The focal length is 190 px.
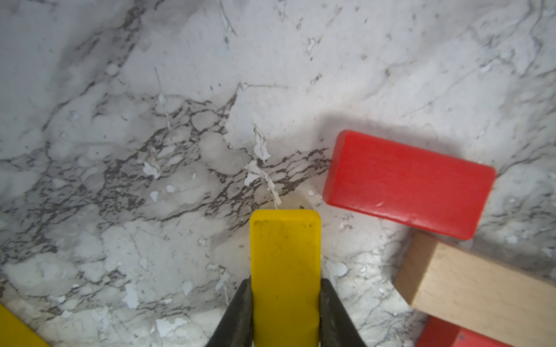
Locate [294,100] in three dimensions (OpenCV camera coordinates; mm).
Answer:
(7, -33, 90)

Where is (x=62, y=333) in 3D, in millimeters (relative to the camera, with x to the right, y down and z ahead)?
(-123, 83, 109)

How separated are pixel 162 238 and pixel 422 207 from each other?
0.399 feet

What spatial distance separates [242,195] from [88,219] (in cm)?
8.3

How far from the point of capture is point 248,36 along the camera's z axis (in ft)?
0.290

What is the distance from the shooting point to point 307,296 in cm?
8.1

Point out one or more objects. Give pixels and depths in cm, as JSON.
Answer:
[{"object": "yellow bar", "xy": [285, 255], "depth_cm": 8.1}]

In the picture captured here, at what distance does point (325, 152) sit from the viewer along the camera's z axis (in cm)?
9.2

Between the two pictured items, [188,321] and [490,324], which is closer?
[490,324]

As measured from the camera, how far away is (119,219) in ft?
0.330

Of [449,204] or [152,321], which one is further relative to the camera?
[152,321]

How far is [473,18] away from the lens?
83 millimetres

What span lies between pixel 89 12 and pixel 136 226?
97 mm

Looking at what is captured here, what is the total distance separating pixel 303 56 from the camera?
8.8cm

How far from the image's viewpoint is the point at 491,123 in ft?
0.287

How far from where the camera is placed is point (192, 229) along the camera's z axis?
99mm

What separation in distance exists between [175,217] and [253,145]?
5.3 cm
